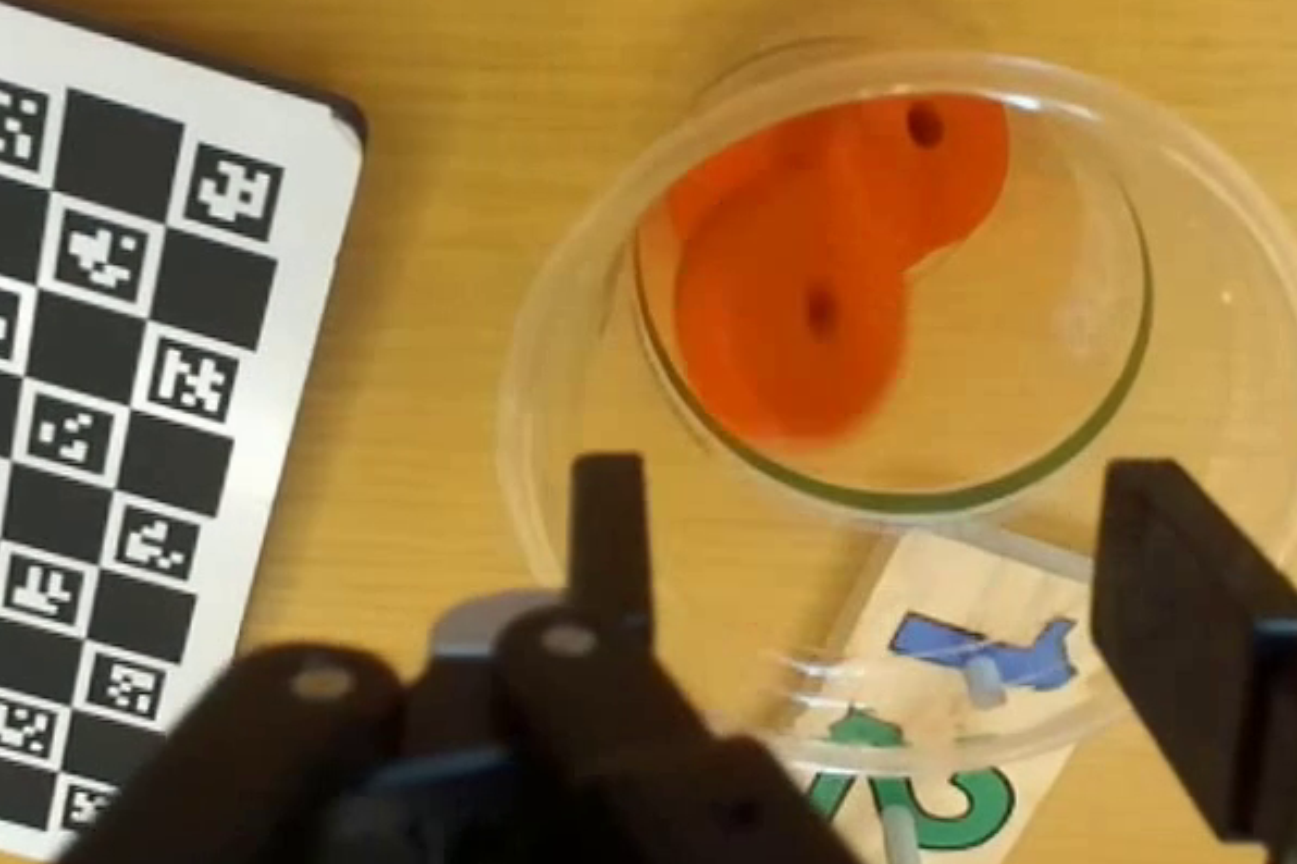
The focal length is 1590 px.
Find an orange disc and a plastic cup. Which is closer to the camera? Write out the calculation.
Orange disc: at (791, 264), depth ≈ 24.9 cm
Plastic cup: at (1119, 318), depth ≈ 29.4 cm
Compare the depths: 24.9 < 29.4
Closer to the camera: orange disc
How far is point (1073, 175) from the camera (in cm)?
28.2
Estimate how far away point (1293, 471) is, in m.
0.303
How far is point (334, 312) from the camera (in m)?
0.303
